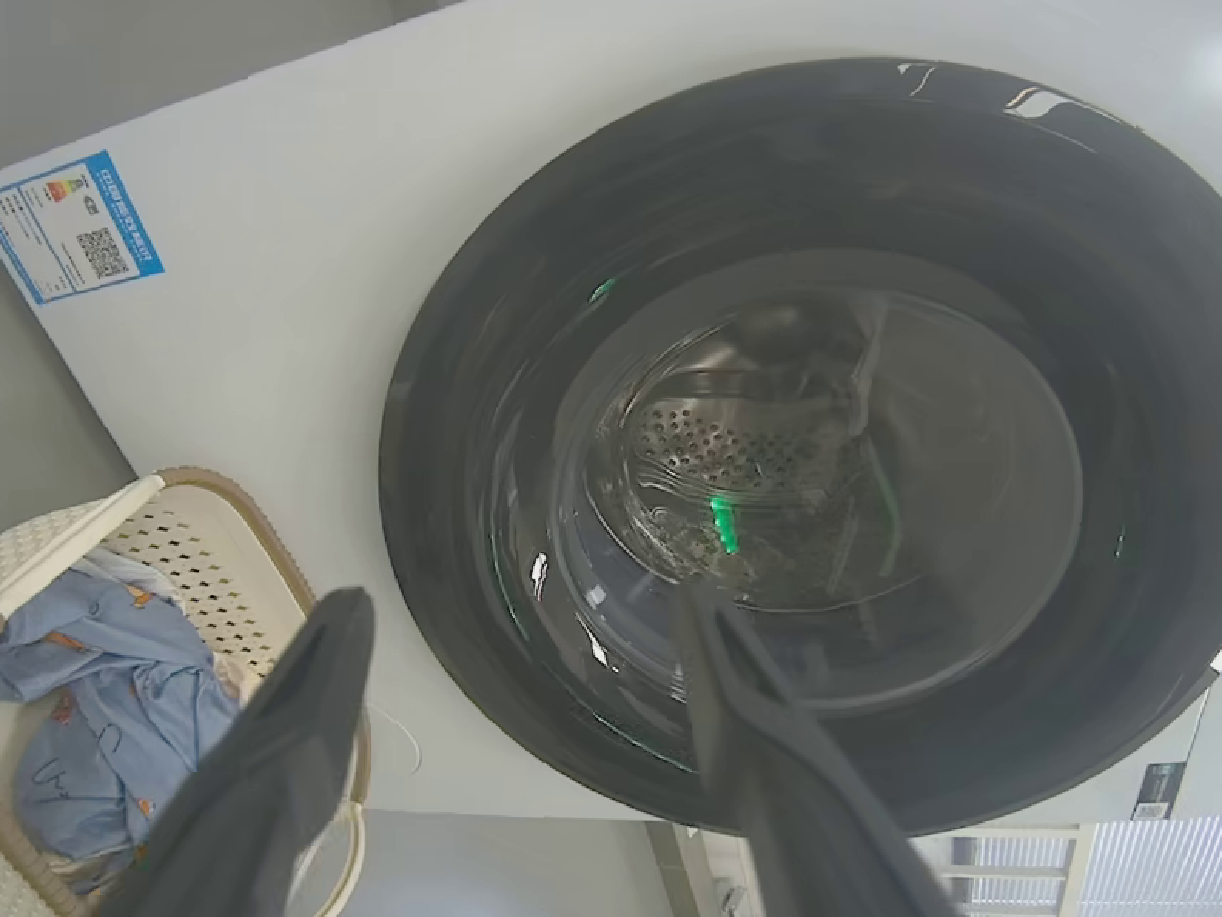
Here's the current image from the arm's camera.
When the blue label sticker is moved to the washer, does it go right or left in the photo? right
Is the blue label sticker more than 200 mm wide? no
